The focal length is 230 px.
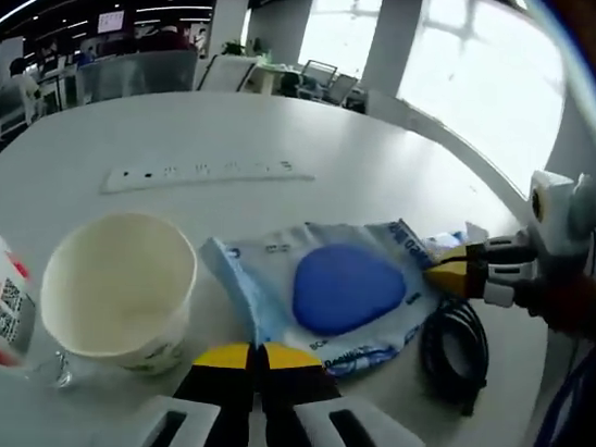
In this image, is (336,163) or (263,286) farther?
(336,163)

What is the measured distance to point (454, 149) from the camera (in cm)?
180.3

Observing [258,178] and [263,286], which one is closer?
[263,286]

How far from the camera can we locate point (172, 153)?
30.6 centimetres

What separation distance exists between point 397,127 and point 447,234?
3.001ft

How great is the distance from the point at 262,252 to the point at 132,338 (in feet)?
0.375

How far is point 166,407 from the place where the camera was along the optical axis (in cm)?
4.4

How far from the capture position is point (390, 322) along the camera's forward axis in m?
0.164

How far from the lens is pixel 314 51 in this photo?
10.726ft

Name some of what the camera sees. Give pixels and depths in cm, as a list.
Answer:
- pouch [338,290]: 16.7 cm

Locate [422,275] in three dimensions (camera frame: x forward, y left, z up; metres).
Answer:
(0.203, -0.126, -0.049)

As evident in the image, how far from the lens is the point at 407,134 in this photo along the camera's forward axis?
988mm

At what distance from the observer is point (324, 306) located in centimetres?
15.4

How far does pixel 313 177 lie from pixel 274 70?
3217 millimetres

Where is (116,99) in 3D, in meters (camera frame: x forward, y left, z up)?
(0.519, 0.593, 0.441)

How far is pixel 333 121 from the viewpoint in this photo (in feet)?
2.207

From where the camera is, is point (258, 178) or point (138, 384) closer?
point (138, 384)

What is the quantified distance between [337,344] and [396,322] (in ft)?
0.205
